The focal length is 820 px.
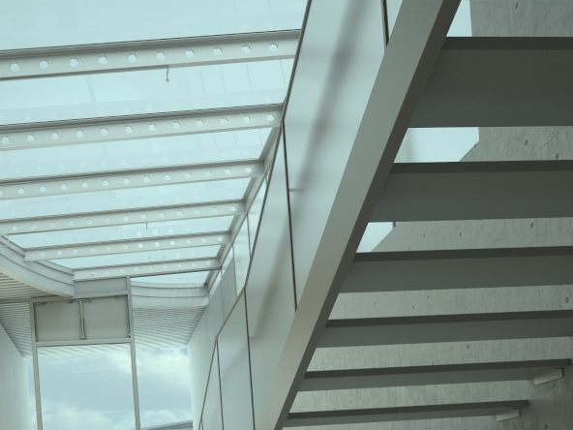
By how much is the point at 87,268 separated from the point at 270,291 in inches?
513

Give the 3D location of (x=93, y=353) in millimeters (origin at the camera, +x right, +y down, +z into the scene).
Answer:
(-3910, 2634, 16674)

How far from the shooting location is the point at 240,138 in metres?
12.2

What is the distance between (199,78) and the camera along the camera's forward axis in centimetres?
1041

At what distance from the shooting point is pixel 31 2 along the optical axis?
842cm

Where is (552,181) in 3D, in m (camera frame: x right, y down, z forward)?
(0.97, -0.10, 3.32)

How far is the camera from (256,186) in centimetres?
1364

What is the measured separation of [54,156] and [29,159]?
336 mm

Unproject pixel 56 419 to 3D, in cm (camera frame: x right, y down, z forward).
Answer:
(-461, 389, 1606)

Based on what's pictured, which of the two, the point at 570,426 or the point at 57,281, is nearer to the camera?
the point at 570,426

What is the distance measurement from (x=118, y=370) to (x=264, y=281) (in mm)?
12426

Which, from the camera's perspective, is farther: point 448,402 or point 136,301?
point 136,301

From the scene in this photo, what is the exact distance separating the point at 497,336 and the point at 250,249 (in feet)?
33.1

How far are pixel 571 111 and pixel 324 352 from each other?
6.62 metres

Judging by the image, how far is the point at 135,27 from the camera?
915 cm

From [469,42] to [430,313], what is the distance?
160 inches

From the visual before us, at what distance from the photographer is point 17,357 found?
53.6 ft

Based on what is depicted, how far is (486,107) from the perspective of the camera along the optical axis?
121 inches

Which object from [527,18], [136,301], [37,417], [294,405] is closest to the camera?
[527,18]

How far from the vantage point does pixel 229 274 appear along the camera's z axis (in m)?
16.4

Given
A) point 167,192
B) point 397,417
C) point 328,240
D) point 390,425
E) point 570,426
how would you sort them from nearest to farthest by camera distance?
point 328,240 < point 570,426 < point 397,417 < point 390,425 < point 167,192

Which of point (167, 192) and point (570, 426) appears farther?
point (167, 192)

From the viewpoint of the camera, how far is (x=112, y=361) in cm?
1668
